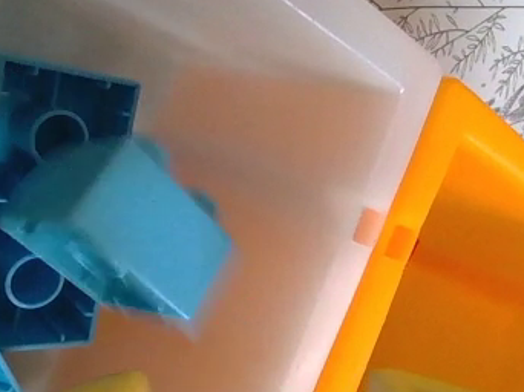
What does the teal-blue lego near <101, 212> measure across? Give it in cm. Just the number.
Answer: 2.8
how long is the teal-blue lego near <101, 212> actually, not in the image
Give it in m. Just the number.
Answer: 0.041
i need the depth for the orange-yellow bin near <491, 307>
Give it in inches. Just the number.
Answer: 8.0
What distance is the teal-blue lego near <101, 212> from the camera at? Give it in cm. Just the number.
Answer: 10.5
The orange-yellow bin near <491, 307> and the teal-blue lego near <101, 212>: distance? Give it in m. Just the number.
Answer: 0.151
